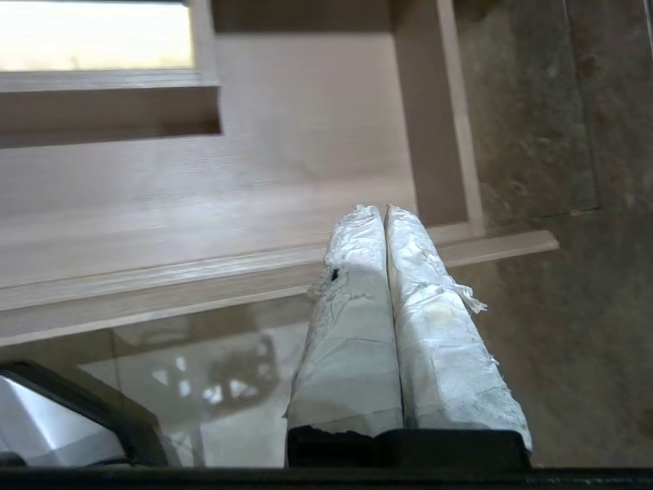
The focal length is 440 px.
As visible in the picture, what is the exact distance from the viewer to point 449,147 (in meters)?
0.487

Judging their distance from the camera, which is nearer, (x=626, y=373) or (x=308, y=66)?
(x=626, y=373)

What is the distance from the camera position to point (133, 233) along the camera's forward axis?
1.677ft

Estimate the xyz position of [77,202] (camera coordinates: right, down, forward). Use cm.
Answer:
(-27.3, -4.7, 49.9)

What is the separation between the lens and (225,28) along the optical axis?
53.6 centimetres

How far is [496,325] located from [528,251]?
26.5 cm

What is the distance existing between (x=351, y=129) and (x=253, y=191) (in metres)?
0.147

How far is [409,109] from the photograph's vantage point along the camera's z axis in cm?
55.6

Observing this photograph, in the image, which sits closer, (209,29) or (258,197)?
(209,29)

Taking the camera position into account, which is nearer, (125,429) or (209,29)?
(209,29)

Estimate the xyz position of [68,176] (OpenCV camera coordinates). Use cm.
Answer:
(-28.3, -7.5, 49.7)

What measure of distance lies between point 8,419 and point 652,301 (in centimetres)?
65.6

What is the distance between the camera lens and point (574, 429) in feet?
1.654

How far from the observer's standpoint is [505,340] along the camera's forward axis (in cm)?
61.1

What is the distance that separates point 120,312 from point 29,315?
7.3 cm

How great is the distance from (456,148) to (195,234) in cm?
31.3

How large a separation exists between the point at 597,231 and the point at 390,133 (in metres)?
0.270

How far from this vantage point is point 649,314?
396 mm

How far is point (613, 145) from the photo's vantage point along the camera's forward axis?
40.9cm

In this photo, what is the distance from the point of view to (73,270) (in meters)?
0.497

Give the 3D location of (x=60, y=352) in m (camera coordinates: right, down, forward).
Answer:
(-0.329, 0.134, 0.561)
